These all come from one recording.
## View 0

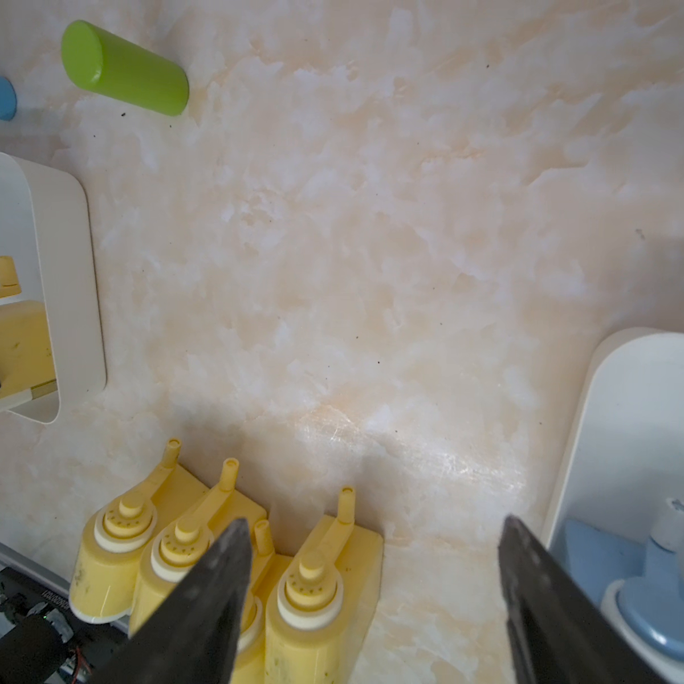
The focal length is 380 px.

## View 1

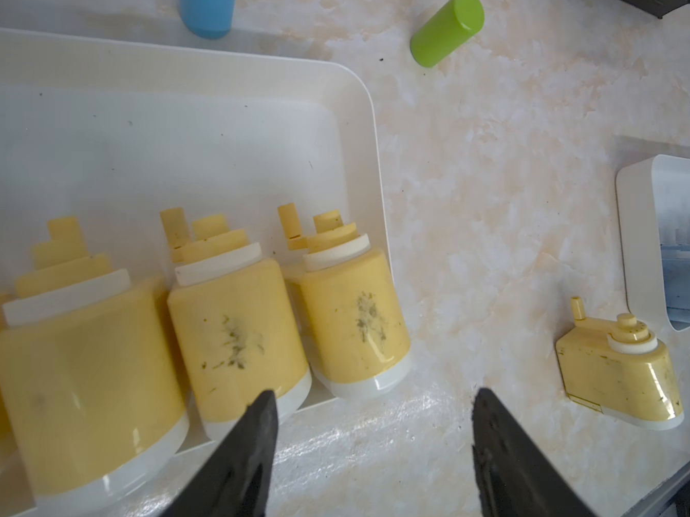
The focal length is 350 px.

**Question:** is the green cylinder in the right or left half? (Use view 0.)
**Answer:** Left

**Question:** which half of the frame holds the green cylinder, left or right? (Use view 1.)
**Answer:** Right

